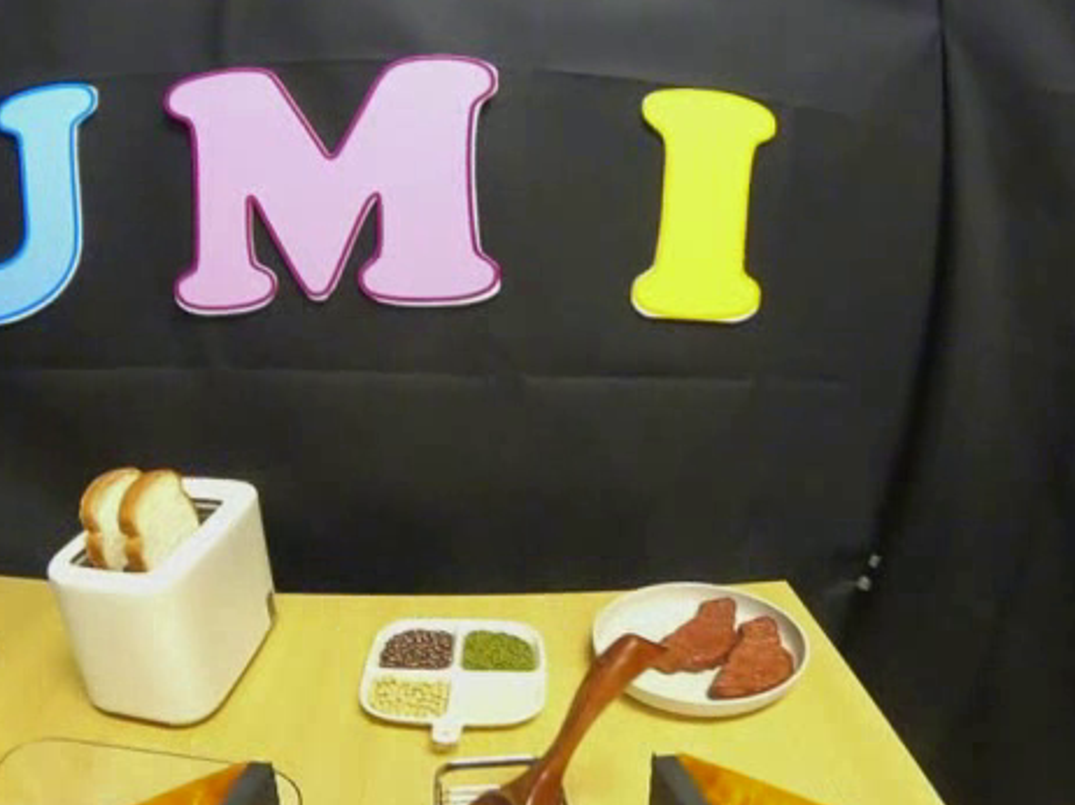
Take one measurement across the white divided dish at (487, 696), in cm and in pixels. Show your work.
Real size ≈ 15.7 cm
Edge pixels: (359, 682), (545, 682)
Apparent size = 545 − 359 = 186 px
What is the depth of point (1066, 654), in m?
0.590
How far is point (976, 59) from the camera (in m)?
0.650
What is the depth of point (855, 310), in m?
0.791
